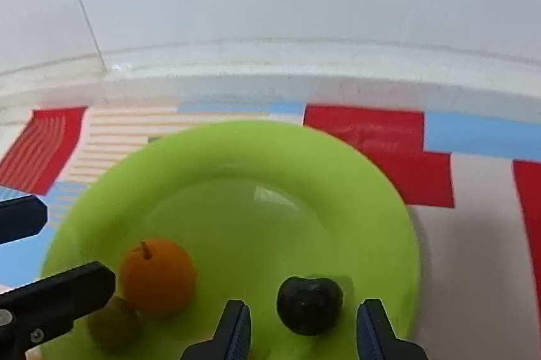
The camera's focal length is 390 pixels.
(1) What width must the gripper clear to close on the dark fruit at pixel (310, 303) (meters)?
Solution: 0.030
(2) If I drew a straight line from the orange at pixel (159, 277) to the dark fruit at pixel (310, 303), how long would it be (meters)?
Solution: 0.072
(3) I'd like the distance from the camera to the plate at pixel (258, 175). Report lengths in meters.
Solution: 0.249
